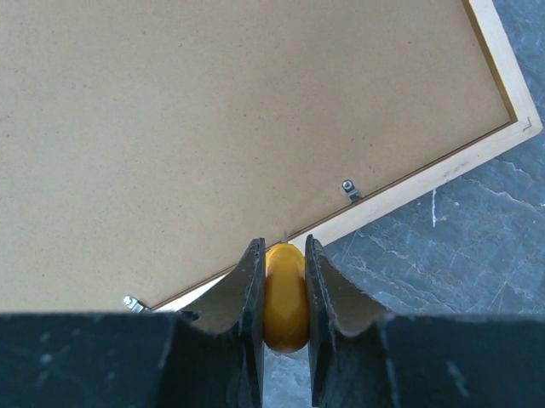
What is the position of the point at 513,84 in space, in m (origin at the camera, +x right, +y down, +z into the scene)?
(0.171, -0.085, 0.251)

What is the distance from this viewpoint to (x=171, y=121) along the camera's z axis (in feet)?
0.826

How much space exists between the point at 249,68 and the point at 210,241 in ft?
0.402

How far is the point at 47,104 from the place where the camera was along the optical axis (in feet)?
0.823

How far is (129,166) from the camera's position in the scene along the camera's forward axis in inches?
10.05

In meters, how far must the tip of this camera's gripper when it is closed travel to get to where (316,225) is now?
0.114

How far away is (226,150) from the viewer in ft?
0.836

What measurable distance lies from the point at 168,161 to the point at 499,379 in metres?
0.247

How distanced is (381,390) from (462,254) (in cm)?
27.9

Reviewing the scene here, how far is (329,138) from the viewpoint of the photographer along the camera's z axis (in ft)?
0.838

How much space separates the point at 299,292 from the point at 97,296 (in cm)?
23.0

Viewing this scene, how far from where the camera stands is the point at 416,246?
0.270 metres

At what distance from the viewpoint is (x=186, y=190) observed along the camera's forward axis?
10.16 inches

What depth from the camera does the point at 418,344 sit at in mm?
32

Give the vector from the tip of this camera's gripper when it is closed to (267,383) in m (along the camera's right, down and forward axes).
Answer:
(-0.007, 0.011, -0.091)

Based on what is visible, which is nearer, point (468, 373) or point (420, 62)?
point (468, 373)

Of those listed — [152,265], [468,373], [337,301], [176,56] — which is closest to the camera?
[468,373]

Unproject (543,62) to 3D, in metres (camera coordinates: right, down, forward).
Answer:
(0.197, -0.103, 0.255)

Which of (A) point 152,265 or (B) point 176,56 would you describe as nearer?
(B) point 176,56

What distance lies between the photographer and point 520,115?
254 millimetres

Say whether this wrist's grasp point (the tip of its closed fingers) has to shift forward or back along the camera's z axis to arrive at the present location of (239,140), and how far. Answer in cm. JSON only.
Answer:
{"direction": "forward", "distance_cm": 10.5}

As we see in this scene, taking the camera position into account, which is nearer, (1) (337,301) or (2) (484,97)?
(1) (337,301)

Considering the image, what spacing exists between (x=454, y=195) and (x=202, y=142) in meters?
0.187

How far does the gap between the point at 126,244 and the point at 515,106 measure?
11.59 inches

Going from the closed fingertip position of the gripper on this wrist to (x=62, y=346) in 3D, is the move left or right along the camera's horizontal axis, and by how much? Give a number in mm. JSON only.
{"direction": "left", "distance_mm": 25}

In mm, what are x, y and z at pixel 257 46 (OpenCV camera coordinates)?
(-10, -106, 247)

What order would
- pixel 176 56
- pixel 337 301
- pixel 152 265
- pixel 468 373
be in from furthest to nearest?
pixel 152 265, pixel 176 56, pixel 337 301, pixel 468 373
